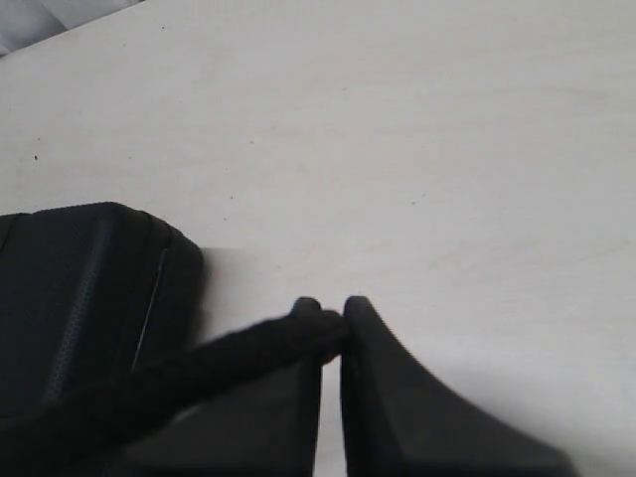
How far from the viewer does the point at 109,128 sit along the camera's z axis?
1.175ft

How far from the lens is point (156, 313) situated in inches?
7.98

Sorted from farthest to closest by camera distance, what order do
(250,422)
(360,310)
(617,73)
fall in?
(617,73)
(360,310)
(250,422)

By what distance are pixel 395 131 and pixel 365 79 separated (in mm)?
41

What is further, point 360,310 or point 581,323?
point 581,323

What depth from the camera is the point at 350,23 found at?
278 mm

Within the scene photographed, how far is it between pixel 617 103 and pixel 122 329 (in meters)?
0.203

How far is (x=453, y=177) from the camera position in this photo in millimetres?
203

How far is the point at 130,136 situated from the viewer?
0.340m

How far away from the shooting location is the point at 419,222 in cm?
20.1

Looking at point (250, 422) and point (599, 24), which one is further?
point (599, 24)

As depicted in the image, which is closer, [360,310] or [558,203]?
[360,310]

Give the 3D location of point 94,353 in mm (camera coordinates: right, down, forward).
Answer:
(-79, 48, 175)

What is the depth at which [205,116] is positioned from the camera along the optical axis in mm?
307

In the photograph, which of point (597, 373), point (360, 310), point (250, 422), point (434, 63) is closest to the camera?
point (250, 422)

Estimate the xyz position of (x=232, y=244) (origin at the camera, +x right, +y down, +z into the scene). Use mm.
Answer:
(-43, 14, 248)

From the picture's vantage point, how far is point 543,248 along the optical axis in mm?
173

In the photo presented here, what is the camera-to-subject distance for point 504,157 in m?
0.195

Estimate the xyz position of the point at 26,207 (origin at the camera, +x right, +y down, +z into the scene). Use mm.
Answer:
(-216, -8, 367)

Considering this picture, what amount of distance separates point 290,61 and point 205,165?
0.261 feet

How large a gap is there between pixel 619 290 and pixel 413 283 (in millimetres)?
67

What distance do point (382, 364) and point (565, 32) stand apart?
18.5cm

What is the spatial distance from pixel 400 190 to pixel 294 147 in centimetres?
7.0
